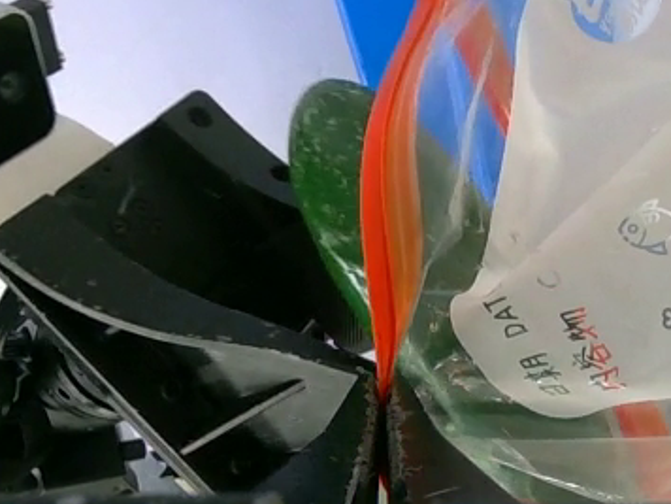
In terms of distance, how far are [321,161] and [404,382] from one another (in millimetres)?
63

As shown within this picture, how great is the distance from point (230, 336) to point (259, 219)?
5.9 centimetres

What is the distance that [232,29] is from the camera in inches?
29.39

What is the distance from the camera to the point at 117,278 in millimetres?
204

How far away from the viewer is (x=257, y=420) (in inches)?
8.47

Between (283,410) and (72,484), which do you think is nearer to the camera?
(283,410)

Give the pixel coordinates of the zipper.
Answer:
(381, 193)

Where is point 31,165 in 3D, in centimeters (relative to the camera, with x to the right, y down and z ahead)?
(-9.4, -2.6, 23.5)

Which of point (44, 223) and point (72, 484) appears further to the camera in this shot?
point (72, 484)

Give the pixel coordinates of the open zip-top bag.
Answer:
(662, 267)

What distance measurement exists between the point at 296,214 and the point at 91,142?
0.238 feet

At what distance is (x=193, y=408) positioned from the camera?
21.8cm

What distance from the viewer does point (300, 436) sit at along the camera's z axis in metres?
0.211

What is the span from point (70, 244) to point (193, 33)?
576 millimetres

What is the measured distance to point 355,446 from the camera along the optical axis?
0.101m

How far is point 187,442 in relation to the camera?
0.706 ft

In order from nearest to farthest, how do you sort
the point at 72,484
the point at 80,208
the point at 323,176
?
the point at 323,176
the point at 80,208
the point at 72,484

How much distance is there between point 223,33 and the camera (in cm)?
74.6

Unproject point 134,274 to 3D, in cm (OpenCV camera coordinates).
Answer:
(-5.5, 0.6, 20.6)
